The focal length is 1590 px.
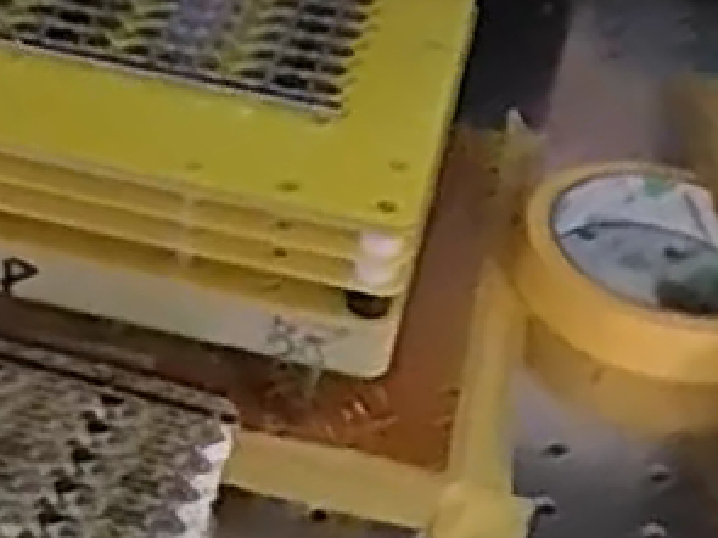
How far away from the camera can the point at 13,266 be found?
0.42m

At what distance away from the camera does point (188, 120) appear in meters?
0.42

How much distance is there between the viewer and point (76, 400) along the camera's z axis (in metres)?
0.40

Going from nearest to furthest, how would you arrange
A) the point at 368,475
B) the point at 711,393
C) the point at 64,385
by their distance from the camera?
the point at 64,385 < the point at 368,475 < the point at 711,393

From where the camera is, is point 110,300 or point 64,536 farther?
point 110,300

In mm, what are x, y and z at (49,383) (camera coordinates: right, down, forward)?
(-78, 29, 399)

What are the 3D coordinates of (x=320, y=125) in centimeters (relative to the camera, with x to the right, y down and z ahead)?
(-1.0, -3.8, 42.6)

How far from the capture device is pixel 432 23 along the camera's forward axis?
47.1 centimetres

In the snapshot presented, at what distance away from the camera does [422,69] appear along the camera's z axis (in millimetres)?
449

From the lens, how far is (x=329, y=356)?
1.381ft

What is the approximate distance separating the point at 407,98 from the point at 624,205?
0.514ft

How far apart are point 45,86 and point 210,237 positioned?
0.205 ft

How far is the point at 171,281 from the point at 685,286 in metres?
0.23

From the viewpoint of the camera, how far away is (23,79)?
0.42m

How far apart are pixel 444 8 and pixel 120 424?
0.17 meters

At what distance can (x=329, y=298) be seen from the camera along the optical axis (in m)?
0.41

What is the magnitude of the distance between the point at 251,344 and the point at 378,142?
6.3 cm

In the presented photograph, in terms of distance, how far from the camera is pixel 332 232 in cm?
40.0

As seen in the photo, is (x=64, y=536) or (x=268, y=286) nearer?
(x=64, y=536)

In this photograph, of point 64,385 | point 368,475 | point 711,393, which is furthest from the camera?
point 711,393

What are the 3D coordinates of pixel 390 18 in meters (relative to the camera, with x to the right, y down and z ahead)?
(0.009, -0.074, 0.474)

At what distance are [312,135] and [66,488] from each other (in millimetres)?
116
